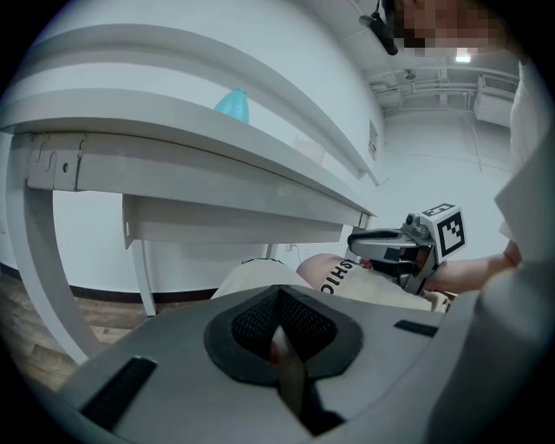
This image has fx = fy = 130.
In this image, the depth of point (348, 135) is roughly 1034 millimeters.
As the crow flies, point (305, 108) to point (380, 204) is 1917 millimeters.
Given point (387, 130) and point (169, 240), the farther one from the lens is point (387, 130).
